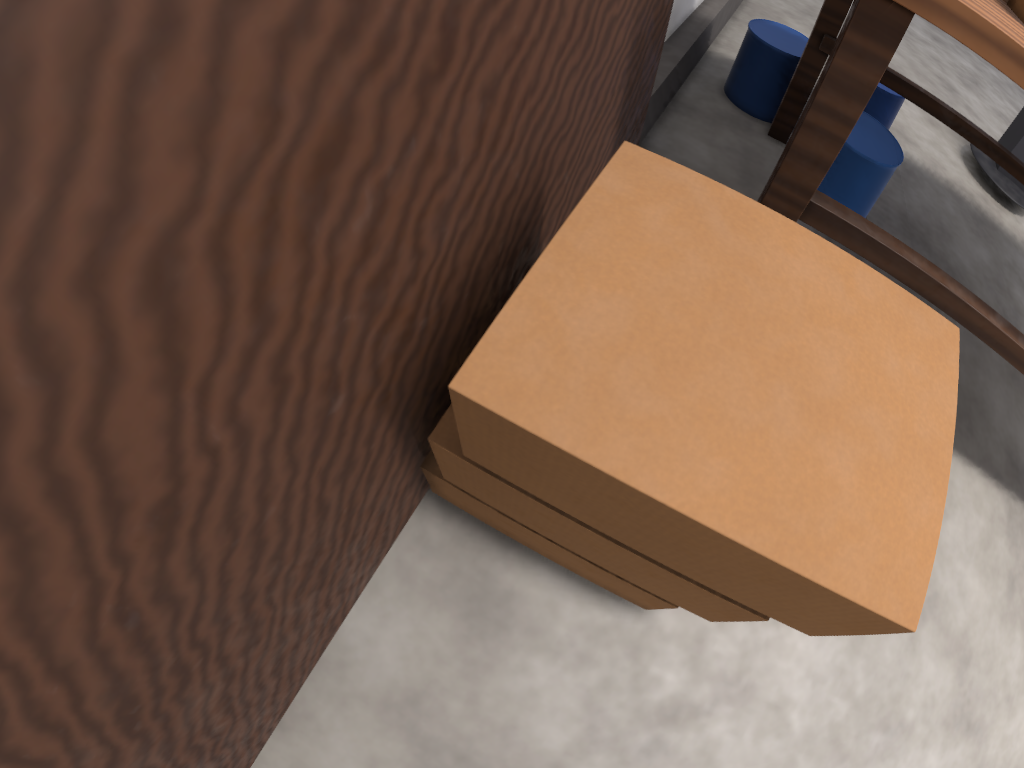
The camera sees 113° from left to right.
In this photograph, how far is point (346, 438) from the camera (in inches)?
19.59

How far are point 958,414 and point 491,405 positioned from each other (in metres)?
1.366

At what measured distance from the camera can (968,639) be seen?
2.564 feet

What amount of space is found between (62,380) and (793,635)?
3.628ft

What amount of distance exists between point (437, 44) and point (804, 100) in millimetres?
1482

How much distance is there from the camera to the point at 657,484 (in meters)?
0.365

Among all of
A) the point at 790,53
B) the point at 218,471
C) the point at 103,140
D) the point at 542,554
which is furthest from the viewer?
the point at 790,53

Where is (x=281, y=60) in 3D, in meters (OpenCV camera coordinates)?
(-0.115, -0.161, 0.207)

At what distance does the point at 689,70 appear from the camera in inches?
60.01

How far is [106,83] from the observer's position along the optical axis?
0.133 m

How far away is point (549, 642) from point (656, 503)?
589mm

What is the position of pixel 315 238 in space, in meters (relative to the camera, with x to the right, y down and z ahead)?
(-0.127, -0.094, 0.311)

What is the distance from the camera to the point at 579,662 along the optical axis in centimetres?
81.4

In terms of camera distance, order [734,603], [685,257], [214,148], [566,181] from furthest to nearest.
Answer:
[566,181], [734,603], [685,257], [214,148]

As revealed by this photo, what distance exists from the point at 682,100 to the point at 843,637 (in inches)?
63.13

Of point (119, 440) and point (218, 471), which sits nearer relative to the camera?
point (119, 440)

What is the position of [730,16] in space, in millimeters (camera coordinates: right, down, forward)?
(1005, -1691, 1826)

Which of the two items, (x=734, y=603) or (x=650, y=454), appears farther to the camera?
(x=734, y=603)

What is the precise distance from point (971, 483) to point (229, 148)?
1550mm

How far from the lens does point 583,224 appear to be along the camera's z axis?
46.8 centimetres

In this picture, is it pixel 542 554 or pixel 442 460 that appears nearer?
pixel 442 460

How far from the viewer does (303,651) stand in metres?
0.663

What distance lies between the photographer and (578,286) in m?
0.437
